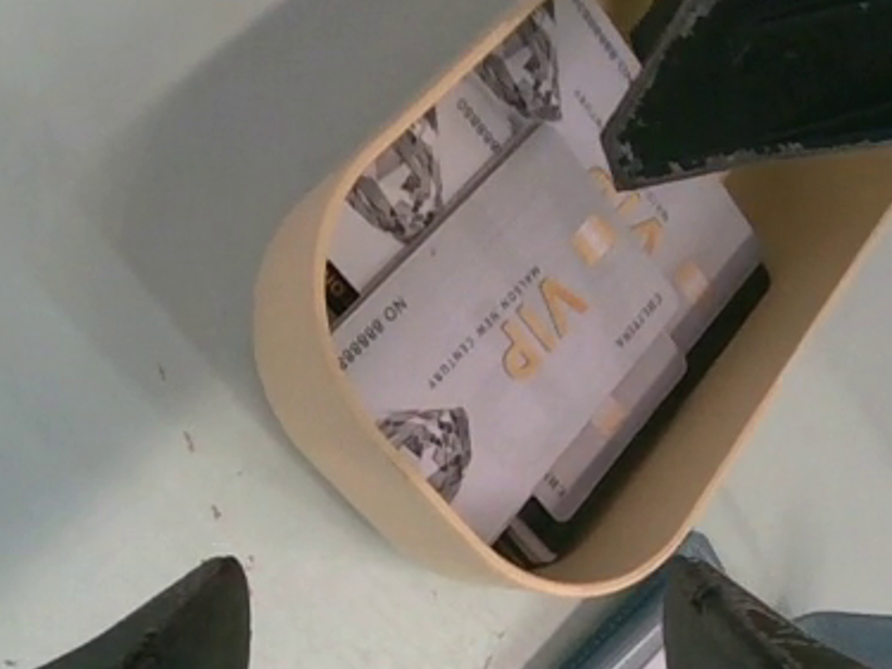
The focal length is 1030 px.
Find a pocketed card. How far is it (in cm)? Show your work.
Position in the image: (505, 329)
Endpoints: (424, 240), (596, 412)
Size in the image = sqrt((596 - 424)^2 + (412 - 240)^2) = 243 px
Actual size: about 5.4 cm
Distance from the camera = focal length * actual size / size in the image = 1030 * 5.4 / 243 = 22.9 cm
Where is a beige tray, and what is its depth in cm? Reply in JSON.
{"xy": [812, 201], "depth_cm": 26.7}
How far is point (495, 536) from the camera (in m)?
0.214
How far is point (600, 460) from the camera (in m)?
0.231
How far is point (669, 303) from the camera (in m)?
0.245
